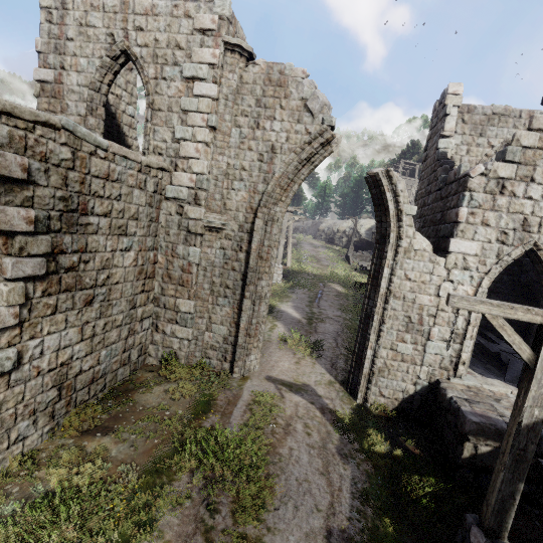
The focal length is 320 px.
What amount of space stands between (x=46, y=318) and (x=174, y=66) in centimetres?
758

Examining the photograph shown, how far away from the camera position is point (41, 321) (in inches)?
252

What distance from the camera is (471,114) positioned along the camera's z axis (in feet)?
43.8

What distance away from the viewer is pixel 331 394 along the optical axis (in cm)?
967

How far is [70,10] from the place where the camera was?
10025 mm

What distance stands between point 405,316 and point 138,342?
799cm

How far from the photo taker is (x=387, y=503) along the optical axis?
20.5ft

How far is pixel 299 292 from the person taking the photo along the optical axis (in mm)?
19912

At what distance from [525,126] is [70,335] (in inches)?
684

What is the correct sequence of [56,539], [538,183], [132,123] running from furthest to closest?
[132,123] → [538,183] → [56,539]

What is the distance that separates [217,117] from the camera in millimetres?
9502

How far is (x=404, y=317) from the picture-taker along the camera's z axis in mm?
9202

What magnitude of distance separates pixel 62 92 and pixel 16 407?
9250 mm

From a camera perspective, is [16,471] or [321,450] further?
[321,450]

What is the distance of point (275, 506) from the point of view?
19.3 ft

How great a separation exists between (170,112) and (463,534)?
11691mm

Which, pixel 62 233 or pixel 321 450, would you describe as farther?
pixel 321 450

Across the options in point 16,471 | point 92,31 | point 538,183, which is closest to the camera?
point 16,471

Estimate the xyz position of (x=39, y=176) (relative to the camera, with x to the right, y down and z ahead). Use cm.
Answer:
(-414, -168, 592)

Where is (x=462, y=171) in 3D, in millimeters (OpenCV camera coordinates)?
(5428, -2823, 9167)

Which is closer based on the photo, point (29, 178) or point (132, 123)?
point (29, 178)

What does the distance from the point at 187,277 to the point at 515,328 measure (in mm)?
13849

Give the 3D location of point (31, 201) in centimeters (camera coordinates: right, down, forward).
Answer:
(-424, -122, 585)
